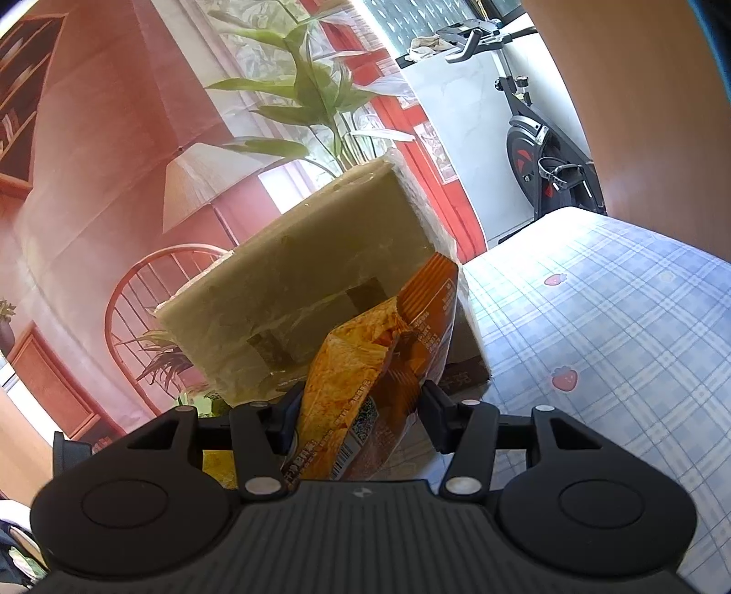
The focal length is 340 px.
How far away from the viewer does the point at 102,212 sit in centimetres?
52.8

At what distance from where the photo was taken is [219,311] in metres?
0.29

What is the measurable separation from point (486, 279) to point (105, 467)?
1.561 feet

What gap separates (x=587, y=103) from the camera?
0.35m

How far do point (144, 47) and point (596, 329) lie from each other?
35.19 inches

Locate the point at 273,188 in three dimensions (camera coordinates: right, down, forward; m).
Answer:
(-0.171, -0.220, 0.624)

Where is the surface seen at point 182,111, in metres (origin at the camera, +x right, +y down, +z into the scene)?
(-0.351, -0.372, 0.523)

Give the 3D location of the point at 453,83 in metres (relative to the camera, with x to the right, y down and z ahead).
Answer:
(0.434, -1.034, 1.334)

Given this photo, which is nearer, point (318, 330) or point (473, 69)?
point (318, 330)

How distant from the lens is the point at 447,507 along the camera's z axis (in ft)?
0.16

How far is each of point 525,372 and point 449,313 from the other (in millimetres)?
208

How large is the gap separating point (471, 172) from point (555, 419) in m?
1.66

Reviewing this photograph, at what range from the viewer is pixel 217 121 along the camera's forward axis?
0.55m

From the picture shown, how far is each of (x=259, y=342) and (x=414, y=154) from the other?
1.807 ft

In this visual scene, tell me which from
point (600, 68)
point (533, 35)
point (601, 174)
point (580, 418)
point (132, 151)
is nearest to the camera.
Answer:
point (580, 418)

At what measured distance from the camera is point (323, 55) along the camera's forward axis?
56.2 centimetres

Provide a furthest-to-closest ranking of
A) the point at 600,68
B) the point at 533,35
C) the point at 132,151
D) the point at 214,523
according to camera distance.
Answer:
1. the point at 533,35
2. the point at 132,151
3. the point at 600,68
4. the point at 214,523

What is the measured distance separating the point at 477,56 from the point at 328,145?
1.17 m

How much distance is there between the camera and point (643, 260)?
0.29m

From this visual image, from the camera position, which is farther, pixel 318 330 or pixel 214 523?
pixel 318 330

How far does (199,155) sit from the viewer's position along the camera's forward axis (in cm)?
56.2

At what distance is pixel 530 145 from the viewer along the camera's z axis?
1112 millimetres

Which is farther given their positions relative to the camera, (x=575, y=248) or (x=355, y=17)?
(x=355, y=17)
